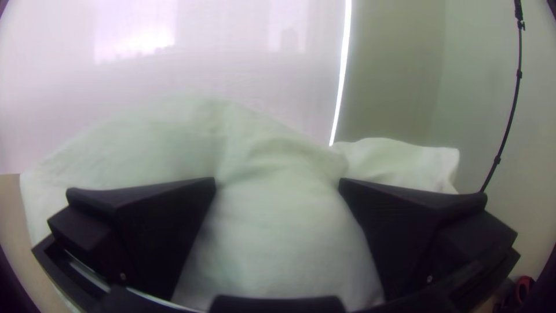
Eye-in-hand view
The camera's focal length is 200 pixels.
Q1. In this image, which is closer: the surface at (150, 219) or the surface at (233, 88)?
A1. surface at (150, 219)

Q2. Estimate how far from the lens the surface at (222, 93) is. Report lengths in inches. Round it. Number only.
A2. 18

Q3. Measure the surface at (445, 82) to the surface at (110, 82), straight line. Report lengths in inches. Round it. Number only.
A3. 64

Q4. Camera distance of the surface at (110, 82), in inches? Round it. Number only.
A4. 13

Q5. Find the distance between the surface at (445, 82) and the camera. Report lengths in inches. Round it. Number only.
A5. 37

